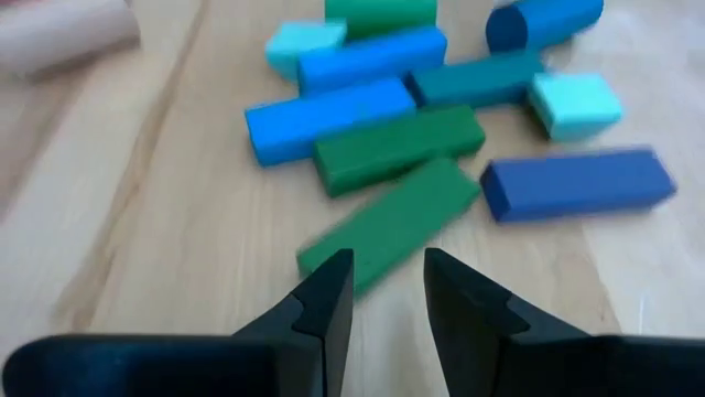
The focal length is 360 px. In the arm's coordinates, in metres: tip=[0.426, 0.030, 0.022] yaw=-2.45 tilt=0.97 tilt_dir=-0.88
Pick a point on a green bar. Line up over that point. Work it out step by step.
Green bar: at (392, 226)
Going straight down, the gripper lands at: (384, 293)
Gap right in the picture ≈ 0.004 m
Gap up in the picture ≈ 0.022 m
Picture right, in the arm's axes = (cos(yaw), sin(yaw)) = (cos(-2.45), sin(-2.45)) = (-0.770, -0.638)
Picture up, in the arm's axes = (-sin(yaw), cos(yaw)) = (0.638, -0.770)
Move = gap right × picture right + gap up × picture up = 0.004 × (-0.770, -0.638) + 0.022 × (0.638, -0.770) = (0.011, -0.019) m
New position = tip + move = (0.426, 0.030) + (0.011, -0.019) = (0.437, 0.011) m
Distance to move = √(0.011² + (-0.019)²) = 0.022 m
Lined up already (within 0.02 m)? 0.022 ≥ 0.02, so no
